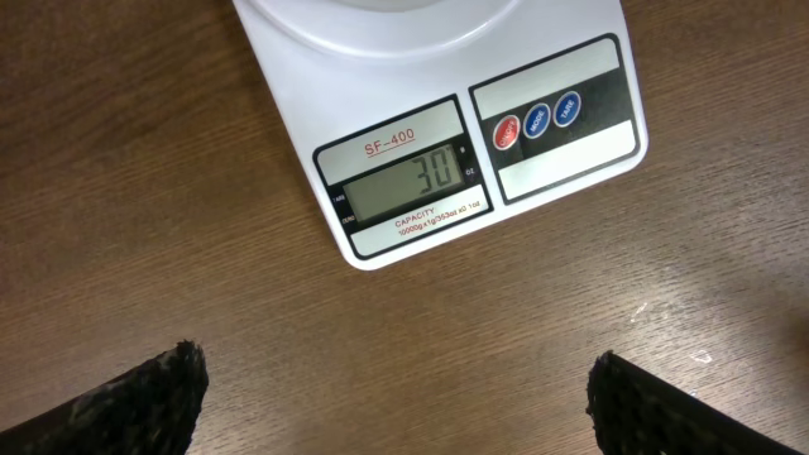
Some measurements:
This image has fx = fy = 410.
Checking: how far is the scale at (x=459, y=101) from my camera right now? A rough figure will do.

Looks like 0.18 m.

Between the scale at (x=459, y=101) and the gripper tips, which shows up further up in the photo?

In the photo, the scale at (x=459, y=101) appears further up.

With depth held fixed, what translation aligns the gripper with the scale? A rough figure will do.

Correction is 0.02 m right and 0.04 m up.

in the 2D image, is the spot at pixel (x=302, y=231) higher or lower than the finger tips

In the 2D image, the spot at pixel (x=302, y=231) appears higher than the finger tips.

